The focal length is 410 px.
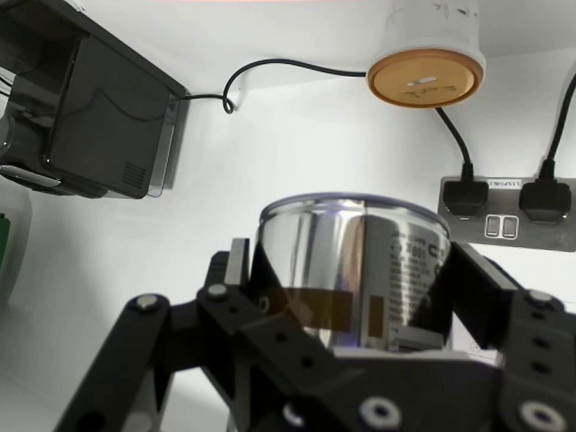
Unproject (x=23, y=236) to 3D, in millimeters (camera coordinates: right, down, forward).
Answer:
(-685, 54, 1007)

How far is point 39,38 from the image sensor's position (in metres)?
0.642

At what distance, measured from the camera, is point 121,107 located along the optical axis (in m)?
0.664

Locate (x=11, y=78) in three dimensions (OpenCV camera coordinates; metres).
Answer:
(-0.603, -0.299, 0.844)

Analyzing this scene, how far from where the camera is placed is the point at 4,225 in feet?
3.042

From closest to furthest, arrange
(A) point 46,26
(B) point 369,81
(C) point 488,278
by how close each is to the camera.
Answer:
(C) point 488,278 < (B) point 369,81 < (A) point 46,26

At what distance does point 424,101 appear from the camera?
0.435m

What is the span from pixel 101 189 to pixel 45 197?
0.470m

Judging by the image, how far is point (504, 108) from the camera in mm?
558

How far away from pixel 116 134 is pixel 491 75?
0.561 m

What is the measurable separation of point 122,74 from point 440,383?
71.3 cm

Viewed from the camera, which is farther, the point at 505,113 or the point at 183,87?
the point at 183,87

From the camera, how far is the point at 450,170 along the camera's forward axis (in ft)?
1.877

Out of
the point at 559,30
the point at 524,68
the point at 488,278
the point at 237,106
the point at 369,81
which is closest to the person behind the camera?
the point at 488,278

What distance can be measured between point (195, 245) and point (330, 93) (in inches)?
14.05

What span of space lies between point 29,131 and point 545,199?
2.200 ft

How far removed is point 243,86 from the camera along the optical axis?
2.477 feet

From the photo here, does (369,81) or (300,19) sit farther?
(300,19)

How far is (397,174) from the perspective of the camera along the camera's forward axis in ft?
1.976

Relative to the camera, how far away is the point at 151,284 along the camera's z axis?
2.532 feet

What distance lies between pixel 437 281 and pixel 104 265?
32.75 inches

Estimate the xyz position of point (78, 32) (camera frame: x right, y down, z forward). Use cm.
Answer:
(-32.5, -28.6, 61.1)

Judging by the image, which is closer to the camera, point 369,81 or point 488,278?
point 488,278
